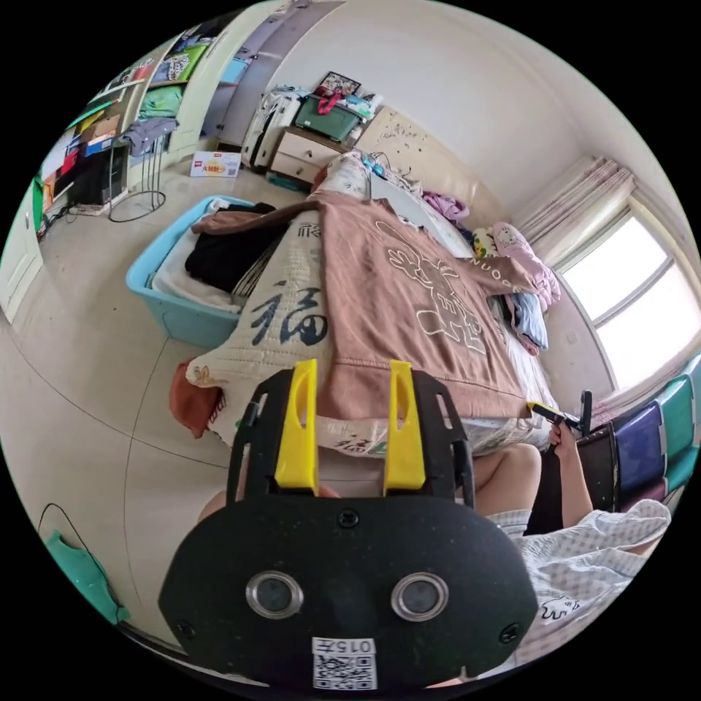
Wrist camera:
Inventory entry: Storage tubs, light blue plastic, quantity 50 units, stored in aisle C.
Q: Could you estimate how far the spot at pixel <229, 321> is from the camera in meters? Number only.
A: 0.465
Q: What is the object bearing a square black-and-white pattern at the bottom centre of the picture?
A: A QR code label
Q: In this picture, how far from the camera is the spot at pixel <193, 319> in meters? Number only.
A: 0.460
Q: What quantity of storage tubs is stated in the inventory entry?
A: The inventory entry states a quantity of 50 units.
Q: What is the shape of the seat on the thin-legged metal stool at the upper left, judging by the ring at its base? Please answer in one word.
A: Round
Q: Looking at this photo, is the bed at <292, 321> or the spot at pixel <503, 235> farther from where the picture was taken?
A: spot at pixel <503, 235>
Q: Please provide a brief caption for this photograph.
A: Sweatshirt spread on a bed
